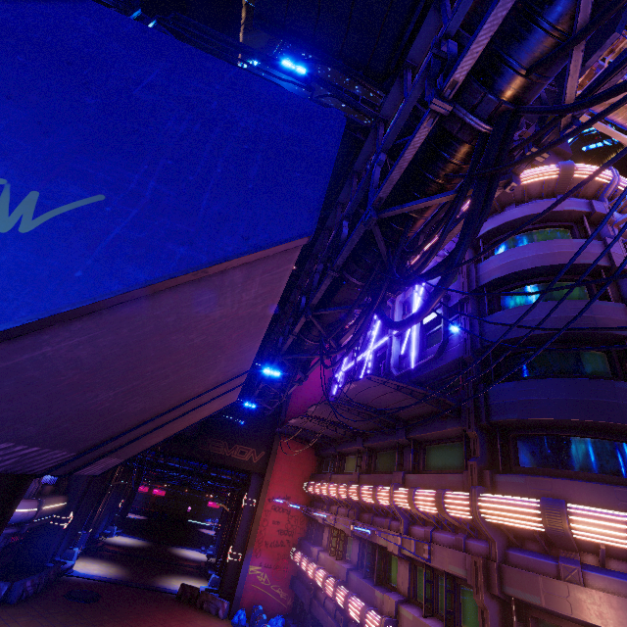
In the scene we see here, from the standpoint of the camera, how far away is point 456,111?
5.28 meters

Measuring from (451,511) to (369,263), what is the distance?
30.0ft

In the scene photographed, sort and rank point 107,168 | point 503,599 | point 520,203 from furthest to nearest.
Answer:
point 520,203 > point 503,599 > point 107,168

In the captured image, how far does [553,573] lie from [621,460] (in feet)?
12.3

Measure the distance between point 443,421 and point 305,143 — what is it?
12773mm

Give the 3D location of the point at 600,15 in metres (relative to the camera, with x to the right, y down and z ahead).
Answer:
(3.28, -3.41, 3.59)

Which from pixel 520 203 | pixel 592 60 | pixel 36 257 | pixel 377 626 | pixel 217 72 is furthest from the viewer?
pixel 520 203

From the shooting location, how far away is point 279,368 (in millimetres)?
17938

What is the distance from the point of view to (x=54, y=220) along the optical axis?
2.88 m

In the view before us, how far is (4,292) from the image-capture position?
8.21 ft

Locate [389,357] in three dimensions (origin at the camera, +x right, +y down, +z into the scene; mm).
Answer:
(4817, 2766, 19891)

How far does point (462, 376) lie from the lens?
13484mm

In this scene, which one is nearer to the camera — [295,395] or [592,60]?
[592,60]

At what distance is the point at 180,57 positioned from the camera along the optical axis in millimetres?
4500

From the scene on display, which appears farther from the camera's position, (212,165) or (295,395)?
(295,395)

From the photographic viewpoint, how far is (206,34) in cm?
544

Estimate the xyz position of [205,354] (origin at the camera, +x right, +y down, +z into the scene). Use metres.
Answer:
(-1.93, 0.72, 5.58)

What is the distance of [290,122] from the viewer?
15.0ft

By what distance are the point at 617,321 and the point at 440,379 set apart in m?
7.05

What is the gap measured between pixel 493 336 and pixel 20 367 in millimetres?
13669

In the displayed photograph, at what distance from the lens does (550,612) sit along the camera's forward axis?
8008 mm

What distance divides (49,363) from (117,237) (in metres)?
1.52

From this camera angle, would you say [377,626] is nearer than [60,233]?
No
